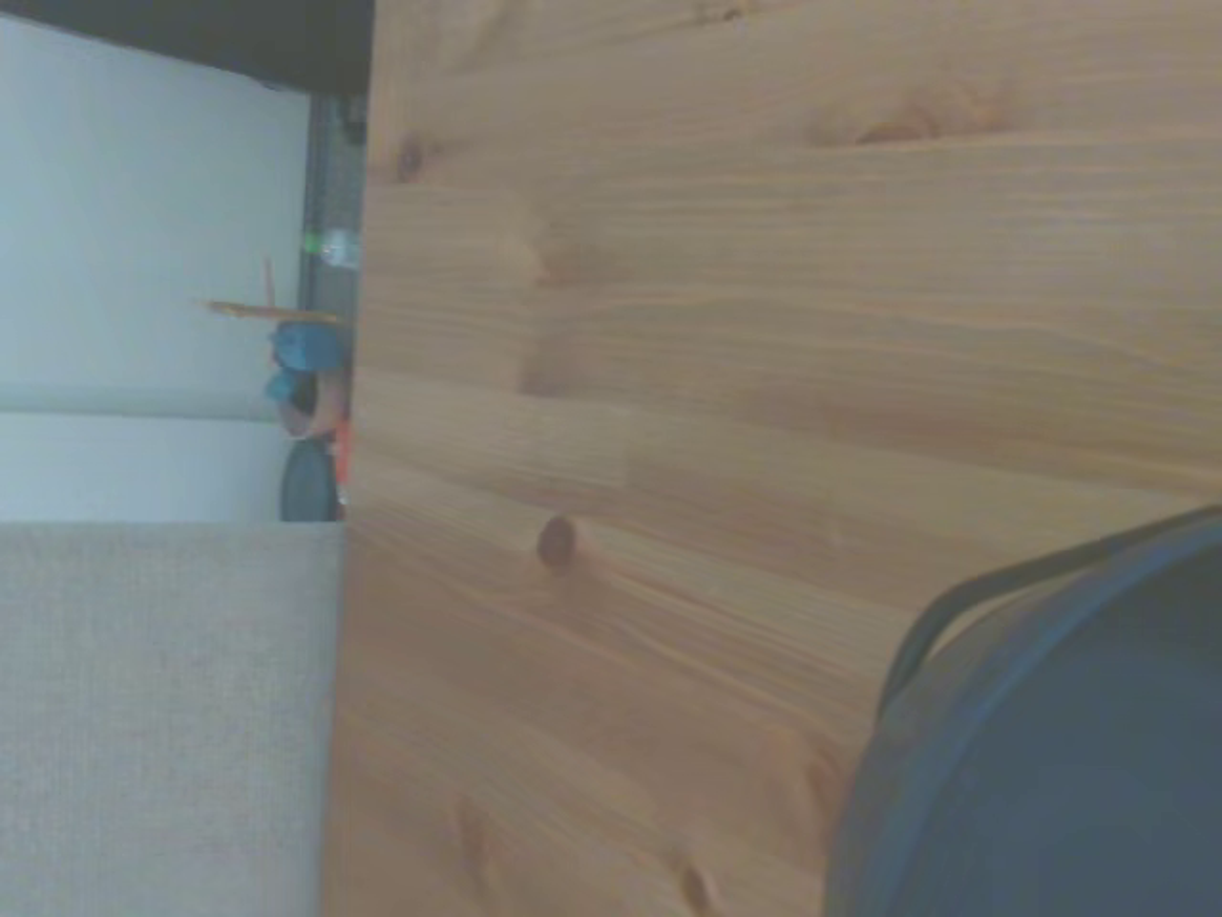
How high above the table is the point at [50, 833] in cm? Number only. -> 12.9
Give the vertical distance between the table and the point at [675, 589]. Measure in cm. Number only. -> 0.0
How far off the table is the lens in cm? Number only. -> 29.1
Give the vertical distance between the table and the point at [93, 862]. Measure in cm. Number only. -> 10.8
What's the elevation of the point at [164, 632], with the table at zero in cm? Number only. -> 7.8
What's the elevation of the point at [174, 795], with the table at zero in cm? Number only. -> 6.9
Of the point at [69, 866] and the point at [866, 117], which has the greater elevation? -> point at [69, 866]
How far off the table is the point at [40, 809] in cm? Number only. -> 13.4
